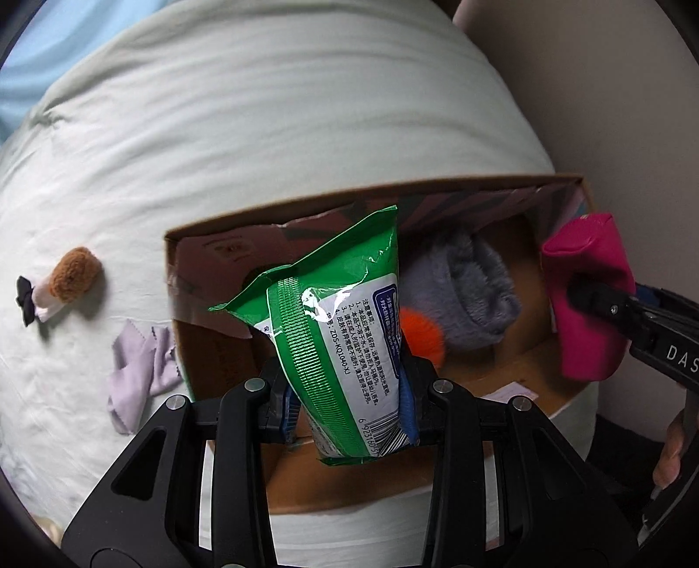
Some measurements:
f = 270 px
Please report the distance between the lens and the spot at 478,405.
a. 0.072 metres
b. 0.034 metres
a. 0.072 metres

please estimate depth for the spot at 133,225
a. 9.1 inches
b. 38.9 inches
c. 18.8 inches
a. 9.1 inches

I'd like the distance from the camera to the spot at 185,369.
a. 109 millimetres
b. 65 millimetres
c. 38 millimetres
a. 109 millimetres

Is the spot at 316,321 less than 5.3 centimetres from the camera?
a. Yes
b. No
b. No

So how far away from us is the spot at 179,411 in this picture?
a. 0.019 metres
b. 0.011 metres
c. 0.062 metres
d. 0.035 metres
c. 0.062 metres

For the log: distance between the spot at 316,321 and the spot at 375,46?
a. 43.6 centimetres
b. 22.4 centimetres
a. 43.6 centimetres

